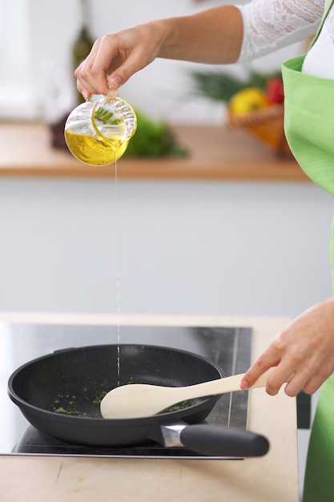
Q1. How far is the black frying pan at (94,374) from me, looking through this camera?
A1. Around 166.3 centimeters.

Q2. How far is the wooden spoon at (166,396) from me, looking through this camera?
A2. Around 147.2 centimeters.

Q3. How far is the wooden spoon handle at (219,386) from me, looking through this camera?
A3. Around 142.8 centimeters.

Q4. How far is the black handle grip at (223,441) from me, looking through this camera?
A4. Around 133.1 centimeters.

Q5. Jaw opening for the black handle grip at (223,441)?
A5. Around 3.3 centimeters.

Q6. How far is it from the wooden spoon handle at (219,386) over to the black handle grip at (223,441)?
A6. Around 10.9 centimeters.

